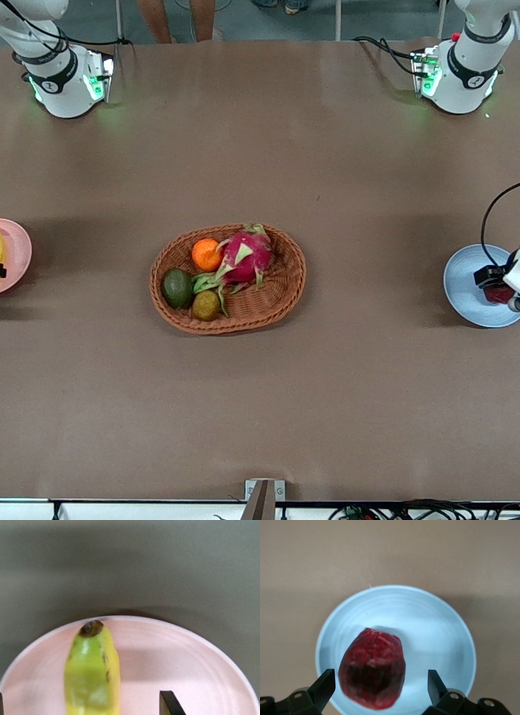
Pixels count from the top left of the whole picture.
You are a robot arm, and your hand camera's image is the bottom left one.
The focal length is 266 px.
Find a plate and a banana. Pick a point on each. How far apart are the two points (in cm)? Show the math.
Plate: pixel (207, 675), depth ≈ 19.7 cm
Banana: pixel (94, 708), depth ≈ 17.9 cm
Difference across the image ≈ 8.6 cm
Depth difference = 19.7 − 17.9 = 1.8 cm
Straight-line distance = √(difference across the image² + depth difference²) = √(8.6² + 1.8²) = 8.8 cm
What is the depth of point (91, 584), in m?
0.193
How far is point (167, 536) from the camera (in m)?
0.177
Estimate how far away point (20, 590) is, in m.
0.200
